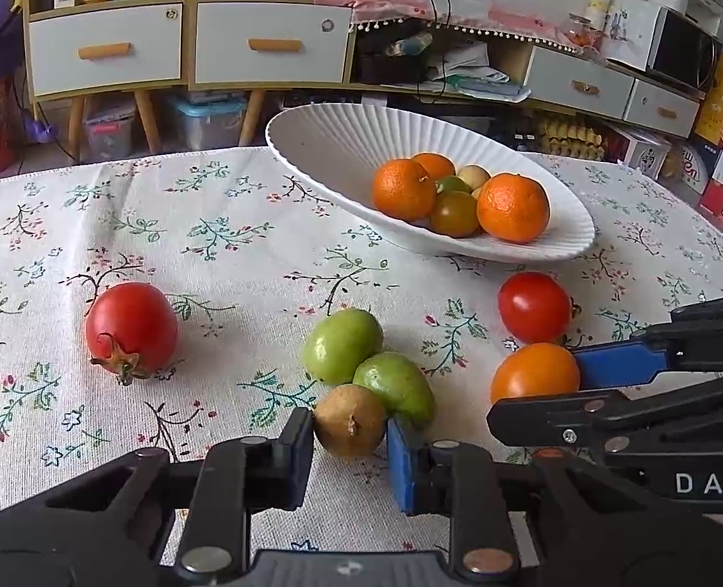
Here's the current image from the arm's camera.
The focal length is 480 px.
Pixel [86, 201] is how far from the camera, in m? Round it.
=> 0.27
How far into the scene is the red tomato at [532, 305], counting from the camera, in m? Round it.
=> 0.21
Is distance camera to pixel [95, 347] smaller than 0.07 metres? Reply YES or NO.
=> NO
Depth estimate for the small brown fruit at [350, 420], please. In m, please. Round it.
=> 0.14
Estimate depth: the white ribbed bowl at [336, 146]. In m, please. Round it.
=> 0.31
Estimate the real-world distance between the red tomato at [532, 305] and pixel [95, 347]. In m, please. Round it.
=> 0.19
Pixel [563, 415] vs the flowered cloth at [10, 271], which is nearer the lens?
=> pixel [563, 415]
